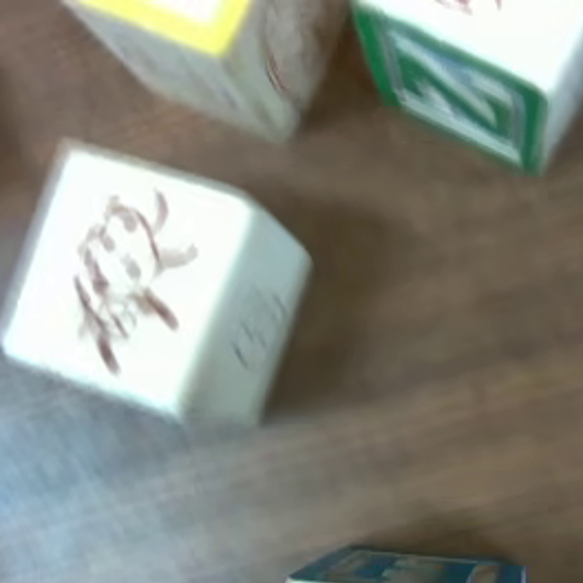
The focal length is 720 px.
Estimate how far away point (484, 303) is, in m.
0.119
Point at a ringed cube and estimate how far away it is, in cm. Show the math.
Location: (164, 272)
Edges: (120, 397), (196, 177)
Size in the image = sqrt((196 - 120)^2 + (397 - 177)^2) = 233 px
Actual size ≈ 3.1 cm
Distance from the camera = focal length * actual size / size in the image = 720 * 3.1 / 233 = 9.6 cm
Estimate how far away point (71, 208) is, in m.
0.098
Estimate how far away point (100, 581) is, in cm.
12.4
